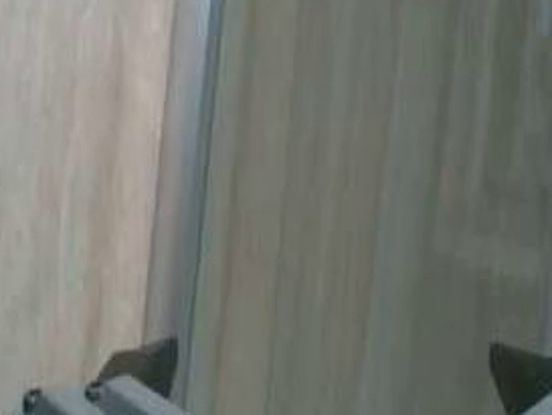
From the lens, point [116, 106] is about 23.5 inches away.
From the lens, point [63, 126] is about 21.4 inches away.
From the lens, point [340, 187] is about 24.2 inches away.
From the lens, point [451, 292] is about 22.9 inches away.
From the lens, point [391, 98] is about 23.5 inches away.
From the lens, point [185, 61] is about 25.5 inches away.
